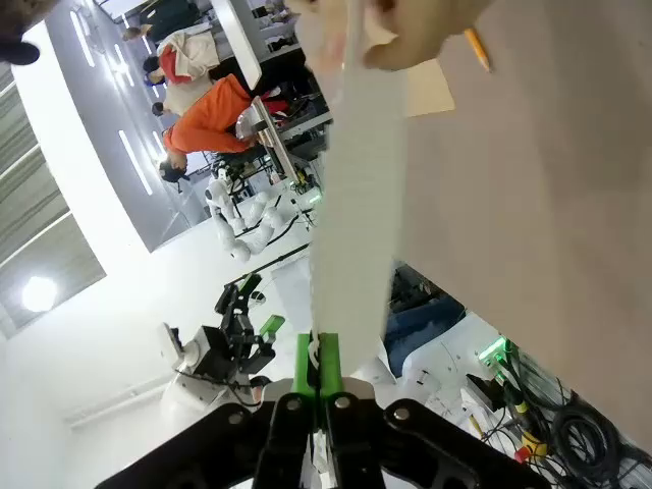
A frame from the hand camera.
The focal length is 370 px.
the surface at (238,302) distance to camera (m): 0.6
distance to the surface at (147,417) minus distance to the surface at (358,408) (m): 3.6
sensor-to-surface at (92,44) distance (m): 3.4
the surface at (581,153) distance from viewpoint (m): 0.2
